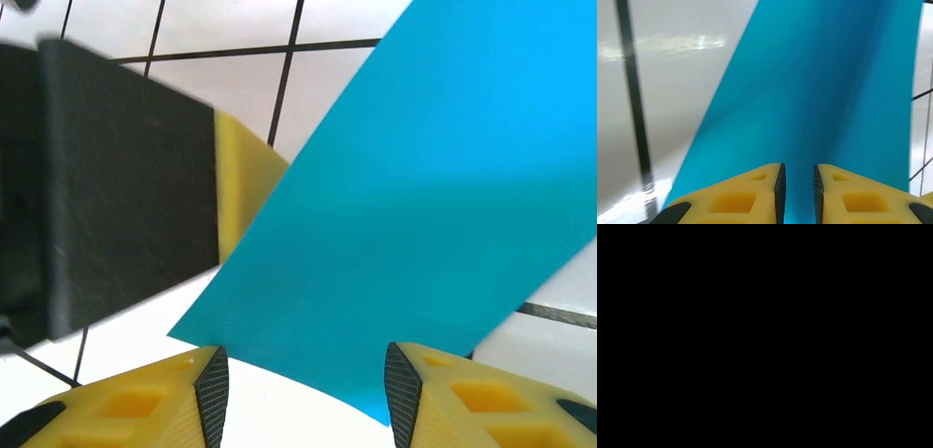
pre-approach gripper alignment for the paper at <836, 74>: Right: 2.4 centimetres, up: 0.2 centimetres.
remaining end effector advance to the paper at <836, 74>: 8.4 centimetres.
